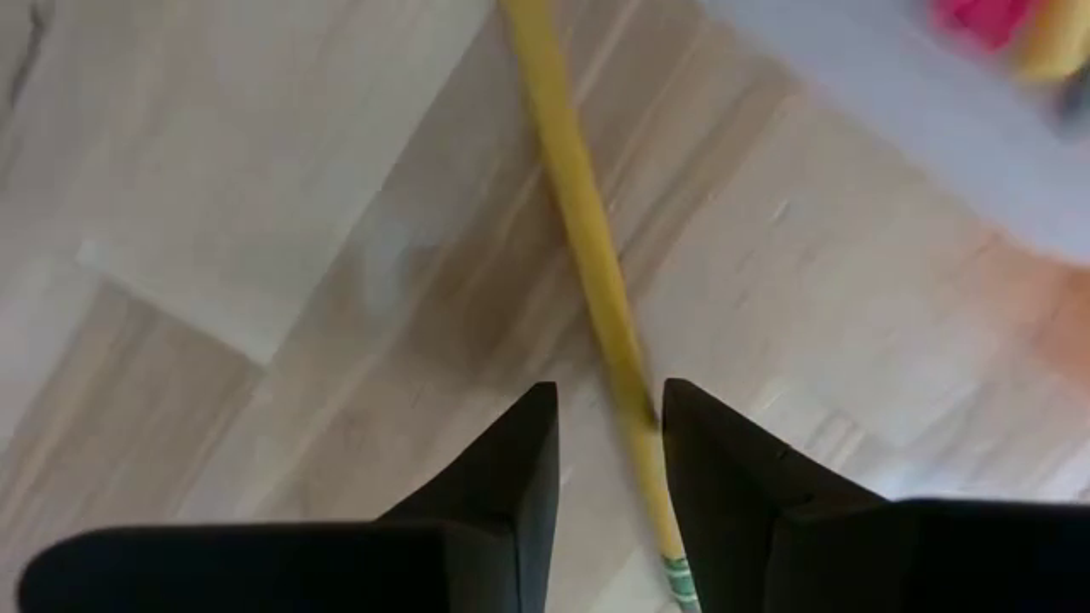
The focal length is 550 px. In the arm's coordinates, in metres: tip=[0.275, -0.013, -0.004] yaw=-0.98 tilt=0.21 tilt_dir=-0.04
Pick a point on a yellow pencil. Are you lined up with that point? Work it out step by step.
Yellow pencil: at (579, 222)
Where the gripper would land: (604, 391)
Gap right in the picture ≈ -0.005 m
Gap up in the picture ≈ 0.035 m
Picture right, in the arm's axes = (cos(yaw), sin(yaw)) = (cos(-0.98), sin(-0.98)) = (0.557, -0.830)
Picture up, in the arm's axes = (-sin(yaw), cos(yaw)) = (0.830, 0.557)
Move = gap right * picture right + gap up * picture up = -0.005 * (0.557, -0.830) + 0.035 * (0.830, 0.557) = (0.026, 0.024) m
Target = tip + move = (0.275, -0.013) + (0.026, 0.024) = (0.301, 0.011) m
Distance to move = sqrt(0.026^2 + 0.024^2) = 0.035 m
Lined up (within 0.02 m)? 0.035 >= 0.02, so no
